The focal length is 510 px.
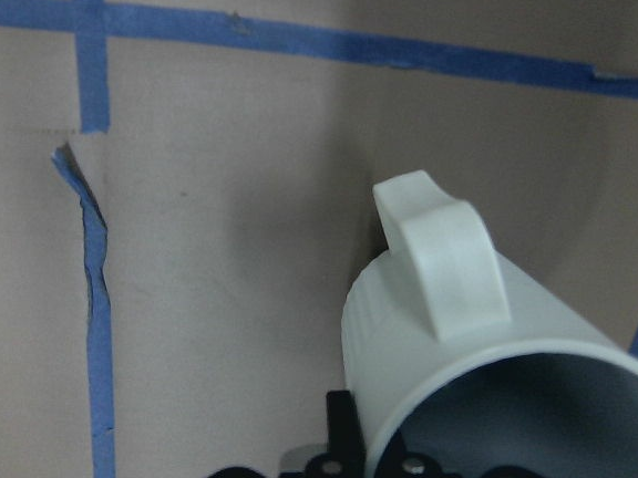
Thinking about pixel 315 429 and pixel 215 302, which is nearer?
pixel 215 302

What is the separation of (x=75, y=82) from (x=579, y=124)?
184mm

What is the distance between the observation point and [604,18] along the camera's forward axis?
0.180 meters

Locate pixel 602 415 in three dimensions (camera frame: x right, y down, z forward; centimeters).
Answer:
(8.9, 5.5, 16.0)

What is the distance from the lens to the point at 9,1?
166 millimetres

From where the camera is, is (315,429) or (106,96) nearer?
(106,96)

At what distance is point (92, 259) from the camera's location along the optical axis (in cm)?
20.0

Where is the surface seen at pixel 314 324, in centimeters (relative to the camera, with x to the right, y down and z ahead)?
(-0.2, 3.7, 21.9)

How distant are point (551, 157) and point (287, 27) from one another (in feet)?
0.364

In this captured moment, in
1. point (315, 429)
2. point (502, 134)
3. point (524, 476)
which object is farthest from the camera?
point (315, 429)

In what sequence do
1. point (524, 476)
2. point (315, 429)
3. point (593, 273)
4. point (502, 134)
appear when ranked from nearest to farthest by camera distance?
point (524, 476) < point (502, 134) < point (593, 273) < point (315, 429)

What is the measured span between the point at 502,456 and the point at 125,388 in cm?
15.5

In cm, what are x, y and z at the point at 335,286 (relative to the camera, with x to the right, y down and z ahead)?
(0.7, 2.0, 21.3)

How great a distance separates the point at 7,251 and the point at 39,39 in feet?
0.265

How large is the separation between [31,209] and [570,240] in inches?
8.40

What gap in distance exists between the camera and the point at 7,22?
0.168 m

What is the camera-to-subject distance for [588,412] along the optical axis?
0.166 m

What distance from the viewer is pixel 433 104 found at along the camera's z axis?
0.188 meters

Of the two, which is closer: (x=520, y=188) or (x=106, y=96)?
(x=106, y=96)

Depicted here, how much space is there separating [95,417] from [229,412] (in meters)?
0.059

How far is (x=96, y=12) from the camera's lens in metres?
0.169

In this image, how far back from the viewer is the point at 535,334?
0.414ft

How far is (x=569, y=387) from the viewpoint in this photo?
17.4cm
